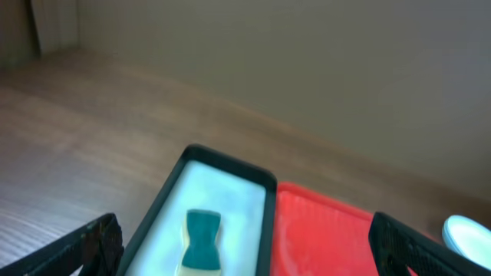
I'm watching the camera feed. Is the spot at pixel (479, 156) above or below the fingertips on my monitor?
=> The spot at pixel (479, 156) appears above the fingertips in the photo.
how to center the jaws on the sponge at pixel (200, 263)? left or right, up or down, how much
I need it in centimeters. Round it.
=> Slide 6cm to the left and 24cm down.
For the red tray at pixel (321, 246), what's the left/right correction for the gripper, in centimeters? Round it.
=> 13cm to the right to line up with the red tray at pixel (321, 246).
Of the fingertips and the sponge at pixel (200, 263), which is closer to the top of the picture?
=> The fingertips are nearer the top of the picture than the sponge at pixel (200, 263).
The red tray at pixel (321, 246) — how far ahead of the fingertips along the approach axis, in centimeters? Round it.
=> Something like 24cm.
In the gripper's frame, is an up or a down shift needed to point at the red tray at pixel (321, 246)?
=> For pointing at the red tray at pixel (321, 246), the required vertical shift in the gripper's frame is down.
